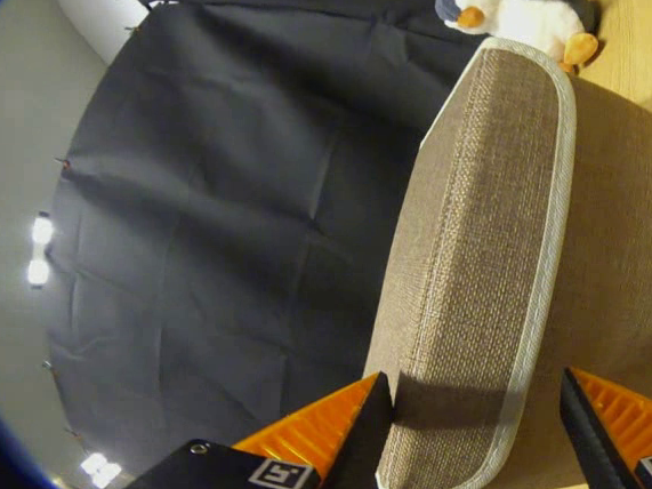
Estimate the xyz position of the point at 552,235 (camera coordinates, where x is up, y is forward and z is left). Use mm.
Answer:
(3, 131, -90)

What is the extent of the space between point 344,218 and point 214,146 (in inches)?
17.12

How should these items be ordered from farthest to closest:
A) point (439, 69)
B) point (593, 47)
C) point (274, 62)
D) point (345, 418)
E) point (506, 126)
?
point (274, 62) → point (439, 69) → point (593, 47) → point (506, 126) → point (345, 418)

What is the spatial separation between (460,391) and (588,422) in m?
0.055

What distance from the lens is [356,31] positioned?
85.2cm

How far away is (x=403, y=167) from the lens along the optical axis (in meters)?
0.883

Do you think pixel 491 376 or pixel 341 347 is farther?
pixel 341 347

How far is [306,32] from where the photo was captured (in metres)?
0.884

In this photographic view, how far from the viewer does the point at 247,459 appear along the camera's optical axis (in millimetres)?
84

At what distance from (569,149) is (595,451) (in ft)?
0.455

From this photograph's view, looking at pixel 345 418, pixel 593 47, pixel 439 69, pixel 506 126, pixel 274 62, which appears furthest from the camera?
pixel 274 62

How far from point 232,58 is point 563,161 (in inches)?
42.52

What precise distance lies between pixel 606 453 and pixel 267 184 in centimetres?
93.6

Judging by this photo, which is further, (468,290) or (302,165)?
(302,165)

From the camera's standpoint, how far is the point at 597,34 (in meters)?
0.308

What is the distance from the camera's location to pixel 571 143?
0.430 feet

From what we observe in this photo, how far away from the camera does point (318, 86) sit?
3.054 ft

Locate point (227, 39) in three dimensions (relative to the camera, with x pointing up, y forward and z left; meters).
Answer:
(0.666, 0.956, 0.365)

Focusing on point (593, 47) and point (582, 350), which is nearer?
point (582, 350)

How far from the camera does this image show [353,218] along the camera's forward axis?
2.952 ft

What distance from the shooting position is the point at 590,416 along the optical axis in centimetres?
8.4

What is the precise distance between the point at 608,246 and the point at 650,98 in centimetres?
22.0

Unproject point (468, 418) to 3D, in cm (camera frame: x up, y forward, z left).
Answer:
(-8.3, 13.0, -5.1)
